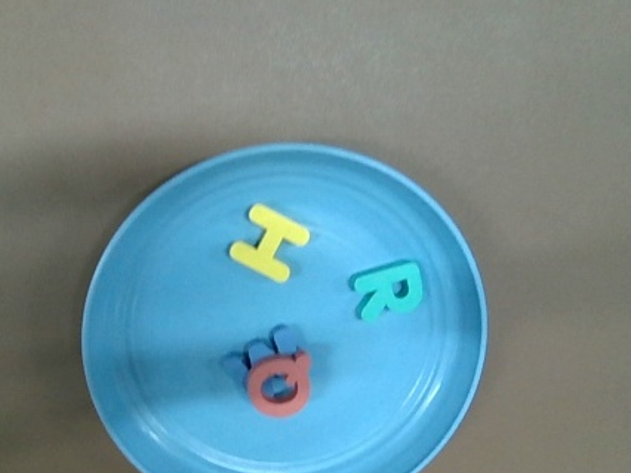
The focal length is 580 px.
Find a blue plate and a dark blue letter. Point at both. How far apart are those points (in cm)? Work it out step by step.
Blue plate: at (122, 383), depth ≈ 29.2 cm
Dark blue letter: at (264, 349), depth ≈ 29.3 cm
Difference across the image ≈ 7.4 cm
Depth difference = 29.3 - 29.2 = 0.1 cm
Total distance = √(difference across the image² + depth difference²) = √(7.4² + 0.1²) = 7.4 cm
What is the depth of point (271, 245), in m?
0.278
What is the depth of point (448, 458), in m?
0.331
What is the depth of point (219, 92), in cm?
26.9
